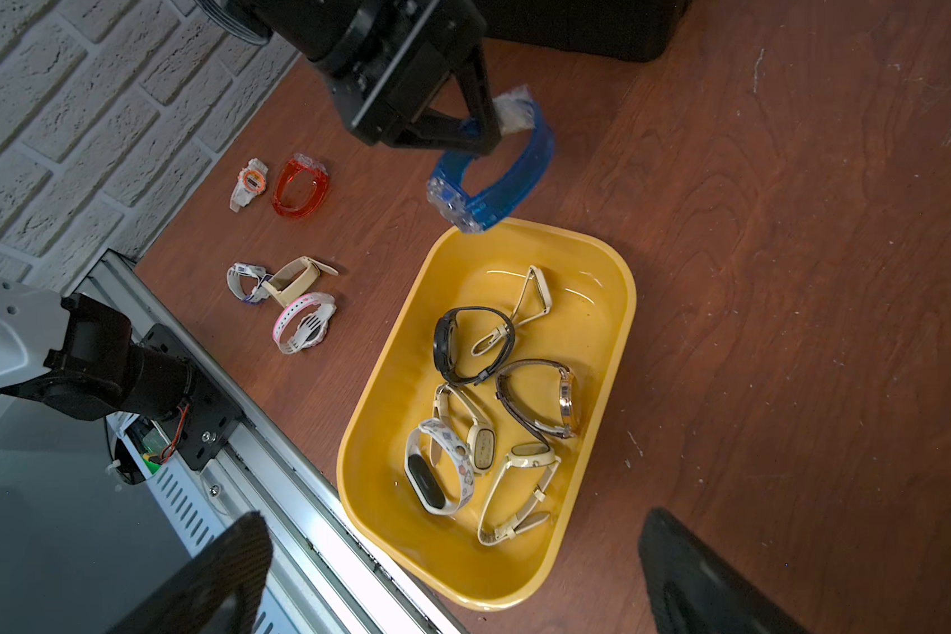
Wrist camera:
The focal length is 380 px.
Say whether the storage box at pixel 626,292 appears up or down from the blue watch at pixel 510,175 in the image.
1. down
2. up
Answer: 1
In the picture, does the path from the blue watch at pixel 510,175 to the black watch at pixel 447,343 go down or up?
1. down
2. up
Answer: 1
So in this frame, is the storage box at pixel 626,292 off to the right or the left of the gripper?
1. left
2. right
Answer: 2
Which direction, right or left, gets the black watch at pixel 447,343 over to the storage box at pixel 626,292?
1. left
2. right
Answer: 2
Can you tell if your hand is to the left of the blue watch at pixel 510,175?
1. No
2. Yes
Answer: 2
